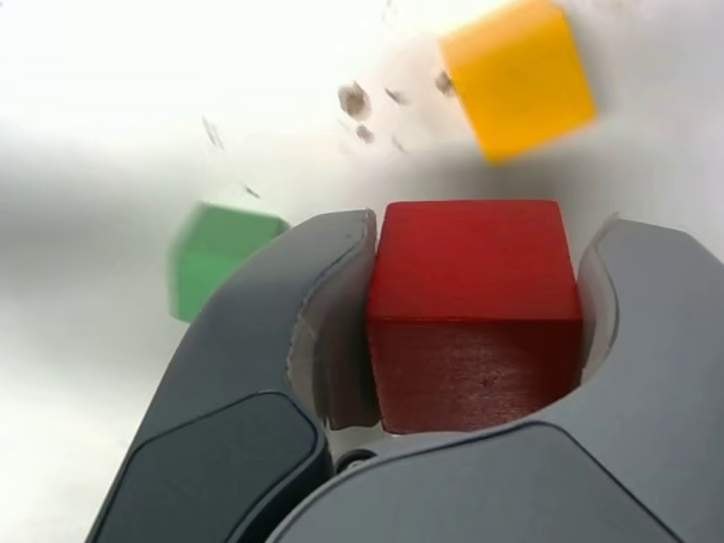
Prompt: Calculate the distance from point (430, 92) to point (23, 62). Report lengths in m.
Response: 0.168 m

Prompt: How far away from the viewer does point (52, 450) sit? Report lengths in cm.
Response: 37.9 cm

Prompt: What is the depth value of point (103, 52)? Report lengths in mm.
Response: 224 mm

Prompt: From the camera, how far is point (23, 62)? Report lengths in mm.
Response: 228 mm

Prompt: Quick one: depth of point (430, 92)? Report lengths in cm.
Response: 22.4 cm

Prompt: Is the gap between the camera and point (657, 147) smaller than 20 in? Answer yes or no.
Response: yes

